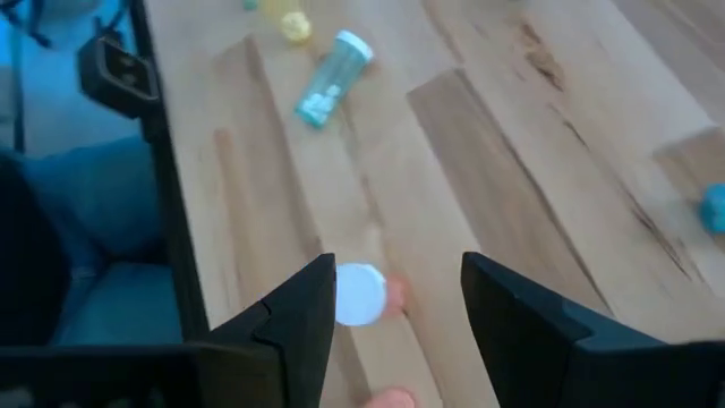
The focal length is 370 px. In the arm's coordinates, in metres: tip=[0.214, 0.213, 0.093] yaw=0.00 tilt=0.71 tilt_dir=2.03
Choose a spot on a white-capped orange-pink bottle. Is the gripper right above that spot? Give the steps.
White-capped orange-pink bottle: pixel (368, 295)
Spot straight below the gripper: (455, 283)
Gap right in the image ≈ -0.027 m
Gap up in the image ≈ -0.007 m
Image right, in the arm's axes = (cos(yaw), sin(yaw)) = (cos(0.00), sin(0.00)) = (1.000, 0.000)
Image up, in the arm's axes = (-sin(yaw), cos(yaw)) = (0.000, 1.000)
Move = gap right × image right + gap up × image up = -0.027 × (1.000, 0.000) + (-0.007) × (0.000, 1.000) = (-0.027, -0.007) m
Goal = tip + move = (0.214, 0.213) + (-0.027, -0.007) = (0.187, 0.206) m
Distance to move = √((-0.027)² + (-0.007)²) = 0.028 m
Lined up (within 0.02 m)? 0.028 ≥ 0.02, so no
